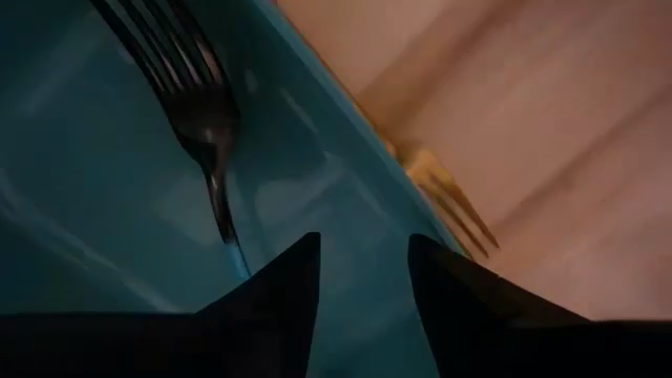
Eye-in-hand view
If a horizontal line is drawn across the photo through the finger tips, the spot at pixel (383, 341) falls below it.
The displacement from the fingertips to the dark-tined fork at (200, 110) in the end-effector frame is 55 millimeters left, 43 millimeters up and 17 millimeters forward.
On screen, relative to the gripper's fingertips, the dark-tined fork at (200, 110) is higher.
